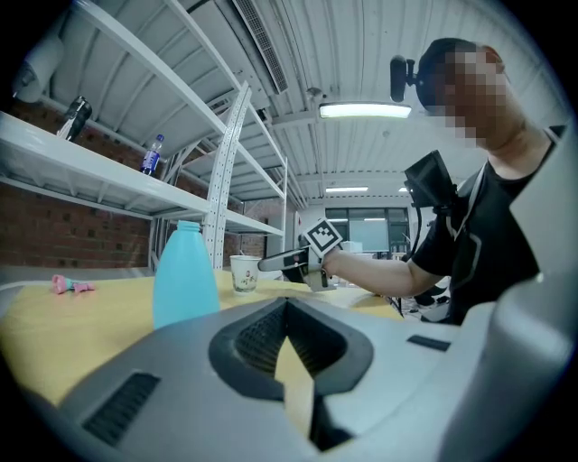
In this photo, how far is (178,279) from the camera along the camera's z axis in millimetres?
110

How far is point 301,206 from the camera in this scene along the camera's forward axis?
5.012 m

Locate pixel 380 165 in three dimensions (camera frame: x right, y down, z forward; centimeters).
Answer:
(227.4, -162.6, 278.2)

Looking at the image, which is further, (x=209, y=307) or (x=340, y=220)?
(x=340, y=220)

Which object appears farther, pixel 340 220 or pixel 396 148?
pixel 340 220

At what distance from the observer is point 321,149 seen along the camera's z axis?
2525 mm

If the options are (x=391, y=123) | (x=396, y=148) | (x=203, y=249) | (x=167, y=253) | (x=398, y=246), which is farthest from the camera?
(x=398, y=246)

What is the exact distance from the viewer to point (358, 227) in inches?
187.54

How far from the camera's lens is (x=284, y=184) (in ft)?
5.144

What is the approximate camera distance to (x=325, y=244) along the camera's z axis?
0.908 feet

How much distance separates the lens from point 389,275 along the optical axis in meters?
0.257

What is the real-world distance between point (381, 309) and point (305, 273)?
175 mm

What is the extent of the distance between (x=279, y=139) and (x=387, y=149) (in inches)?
88.18

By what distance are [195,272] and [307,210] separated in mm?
5305

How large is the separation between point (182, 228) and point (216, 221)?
49.7 centimetres

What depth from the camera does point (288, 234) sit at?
233.5 centimetres

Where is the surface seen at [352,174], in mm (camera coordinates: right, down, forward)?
(1691, -1496, 3224)

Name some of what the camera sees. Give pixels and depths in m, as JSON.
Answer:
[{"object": "cup", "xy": [243, 272], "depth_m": 0.287}, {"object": "blue bottle-shaped container", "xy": [185, 270], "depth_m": 0.115}]
